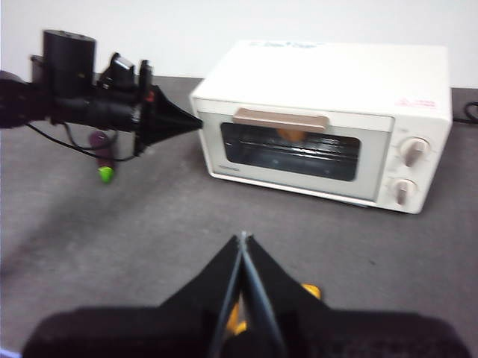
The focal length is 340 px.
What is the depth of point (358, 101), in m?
0.446
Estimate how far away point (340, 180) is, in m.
0.533
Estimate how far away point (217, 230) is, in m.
0.575
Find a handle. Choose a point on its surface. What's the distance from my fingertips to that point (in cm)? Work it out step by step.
Where the fingertips would meet: at (244, 242), depth ~ 13.4 cm
Handle: at (306, 123), depth ~ 45.0 cm
Forward = object depth - fingertip depth = 45.0 - 13.4 = 31.6 cm
Right of the fingertips ~ 8.3 cm
Down from the fingertips ~ -9.9 cm
Total distance = sqrt(forward**2 + right**2 + down**2) = sqrt(31.6**2 + 8.3**2 + (-9.9)**2) = 34.1 cm
